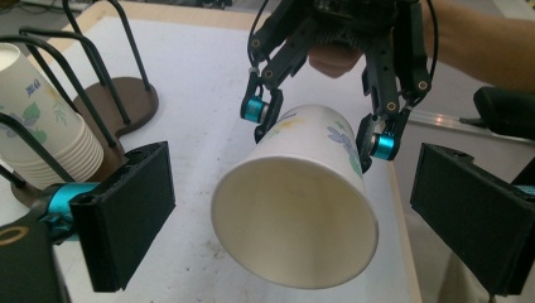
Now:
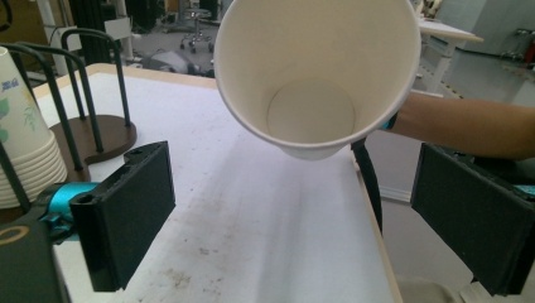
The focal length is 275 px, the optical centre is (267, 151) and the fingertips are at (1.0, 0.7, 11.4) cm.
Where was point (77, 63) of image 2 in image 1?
[84, 41]
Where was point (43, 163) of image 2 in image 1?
[82, 150]
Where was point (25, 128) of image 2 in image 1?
[58, 124]
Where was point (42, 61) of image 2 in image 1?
[53, 53]
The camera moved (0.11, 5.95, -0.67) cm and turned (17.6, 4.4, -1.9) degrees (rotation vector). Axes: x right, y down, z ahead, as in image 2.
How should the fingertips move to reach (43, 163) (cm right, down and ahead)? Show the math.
In image 1: (82, 150)
Lens distortion: small
Corrected for the turn = (82, 150) rotated by (-17.6, -4.4, 1.9) degrees = (39, 232)
Parallax in y = 232 − 163 = 69 px
Pixels from centre = 232 − 151 = 81 px
Depth = (focal length × move down − pixels from centre × move ahead) ÷ parallax = (275 × 5.95 − 81 × (-0.67)) ÷ 69 = (1636.25 − (-54.27)) ÷ 69 = 1690.52 ÷ 69 = 24.5 cm
Right of the camera ≈ -20.2 cm
Down from the camera ≈ 1.1 cm
Offset = (right, down, depth) − fingertips = (-20.2, 1.1, 24.5) − (1.0, 0.7, 11.4) = (-21.2, 0.4, 13.1) cm
Between the fingers? no
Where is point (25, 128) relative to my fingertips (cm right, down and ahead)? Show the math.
In image 1: (58, 124)
Lens distortion: small
Corrected for the turn = (58, 124) rotated by (-17.6, -4.4, 1.9) degrees = (19, 203)
Parallax in y = 203 − 128 = 75 px
Pixels from centre = 203 − 151 = 52 px
Depth = (focal length × move down − pixels from centre × move ahead) ÷ parallax = (275 × 5.95 − 52 × (-0.67)) ÷ 75 = (1636.25 − (-34.84)) ÷ 75 = 1671.09 ÷ 75 = 22.3 cm
Right of the camera ≈ -19.9 cm
Down from the camera ≈ -1.9 cm
Offset = (right, down, depth) − fingertips = (-19.9, -1.9, 22.3) − (1.0, 0.7, 11.4) = (-20.9, -2.6, 10.9) cm
Between the fingers? no
